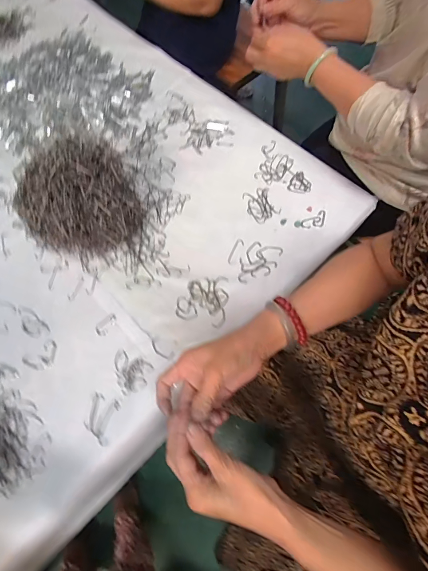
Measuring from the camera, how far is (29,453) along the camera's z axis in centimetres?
46.3

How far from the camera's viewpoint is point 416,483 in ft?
0.93

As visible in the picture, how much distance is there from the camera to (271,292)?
532 millimetres

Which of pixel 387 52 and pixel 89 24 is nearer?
pixel 387 52

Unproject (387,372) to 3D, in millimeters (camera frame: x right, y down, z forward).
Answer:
(159, 80, 306)

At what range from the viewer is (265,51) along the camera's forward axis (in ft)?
1.73

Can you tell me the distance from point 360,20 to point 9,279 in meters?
0.76

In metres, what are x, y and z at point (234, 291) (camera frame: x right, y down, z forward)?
(0.032, 0.010, 0.534)

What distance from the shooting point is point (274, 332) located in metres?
0.38

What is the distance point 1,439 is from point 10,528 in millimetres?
111

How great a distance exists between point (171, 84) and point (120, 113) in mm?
131

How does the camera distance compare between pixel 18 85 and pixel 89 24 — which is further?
pixel 89 24

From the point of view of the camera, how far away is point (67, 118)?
2.213ft

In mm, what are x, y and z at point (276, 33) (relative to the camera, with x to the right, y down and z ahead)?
(100, -403, 534)

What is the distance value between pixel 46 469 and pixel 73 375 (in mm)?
125

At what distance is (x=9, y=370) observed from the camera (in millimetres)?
507

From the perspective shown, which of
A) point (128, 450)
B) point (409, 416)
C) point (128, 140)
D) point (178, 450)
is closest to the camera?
point (409, 416)

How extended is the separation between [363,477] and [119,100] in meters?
0.78

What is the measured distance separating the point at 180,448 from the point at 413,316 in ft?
0.81

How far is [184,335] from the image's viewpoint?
515mm

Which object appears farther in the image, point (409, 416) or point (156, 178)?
point (156, 178)

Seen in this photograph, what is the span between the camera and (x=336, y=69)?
0.51 m

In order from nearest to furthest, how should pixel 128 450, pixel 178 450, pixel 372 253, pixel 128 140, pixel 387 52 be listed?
pixel 178 450 → pixel 372 253 → pixel 128 450 → pixel 387 52 → pixel 128 140
